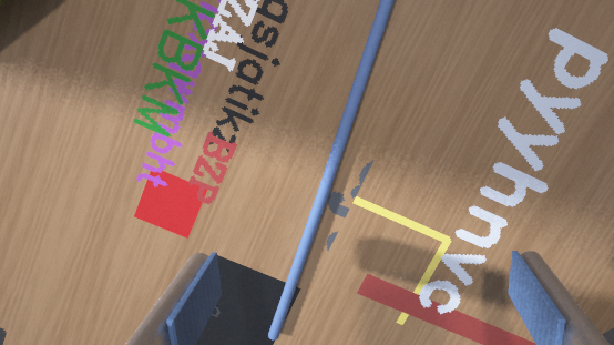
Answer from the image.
sideways and vertical correction to aim the gripper at the spot at (x=605, y=61), in centimetres?
8.0 cm right and 5.7 cm up
Where do I need to move, side to side and up and down, to be pointing at the spot at (x=351, y=179), in centimetres?
0.4 cm left and 1.5 cm up
How much farther forward along the gripper's pointing direction is the spot at (x=605, y=61) than the fingertips, in centimetres?
3.5 cm
the spot at (x=166, y=132) less than 20 cm from the end effector fingertips
Write 1 for yes and 0 for no.
1
